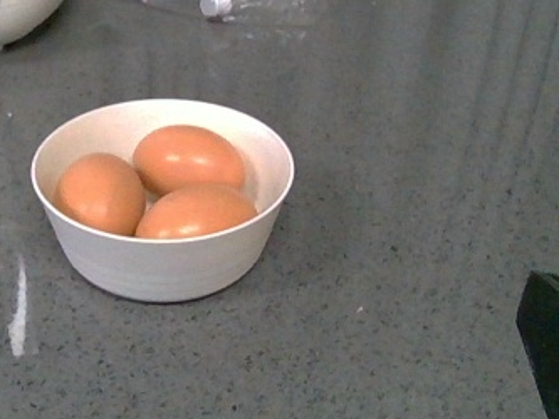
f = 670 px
[request] If a camera's view just spans the bowl near (x=136, y=268), would the egg near (x=197, y=210) at that same distance fit inside it too?
[reply] Yes
[request] Should a claim that the egg near (x=197, y=210) takes up less space than the bowl near (x=136, y=268) be corrected?
[reply] No
